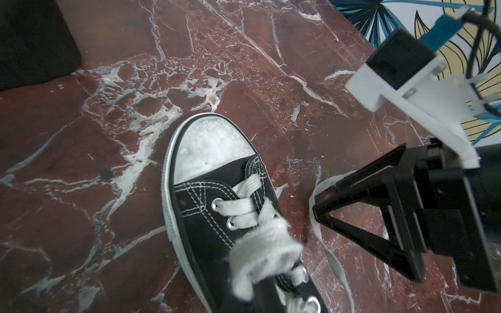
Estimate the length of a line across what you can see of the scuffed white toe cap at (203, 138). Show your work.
True size ≈ 4.3 cm
Edge pixels: (196, 120), (215, 169)
Size in pixels = √((215 - 196)² + (169 - 120)²) = 53 px
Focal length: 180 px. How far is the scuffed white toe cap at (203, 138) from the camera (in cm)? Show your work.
Distance from the camera = focal length · true size / size in pixels = 180 · 4.3 / 53 = 14.6 cm
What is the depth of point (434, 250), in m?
0.10
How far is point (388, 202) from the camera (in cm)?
11.4
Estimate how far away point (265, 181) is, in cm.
15.0
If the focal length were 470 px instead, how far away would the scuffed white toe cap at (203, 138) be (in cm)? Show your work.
Distance from the camera = focal length · true size / size in pixels = 470 · 4.3 / 53 = 38.1 cm
